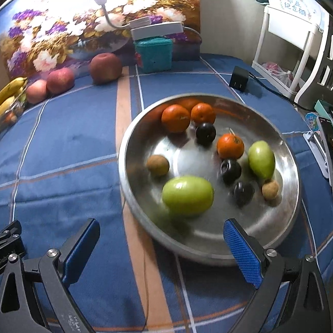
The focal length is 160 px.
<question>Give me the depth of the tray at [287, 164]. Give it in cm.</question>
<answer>17.5cm</answer>
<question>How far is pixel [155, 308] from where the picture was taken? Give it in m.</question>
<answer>0.108m</answer>
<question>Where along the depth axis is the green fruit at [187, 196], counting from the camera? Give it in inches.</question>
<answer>5.5in</answer>
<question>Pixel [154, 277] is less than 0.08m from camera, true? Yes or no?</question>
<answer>no</answer>
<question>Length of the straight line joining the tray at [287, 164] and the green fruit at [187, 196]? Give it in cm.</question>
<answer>16.0cm</answer>
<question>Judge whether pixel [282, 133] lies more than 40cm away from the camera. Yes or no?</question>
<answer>no</answer>
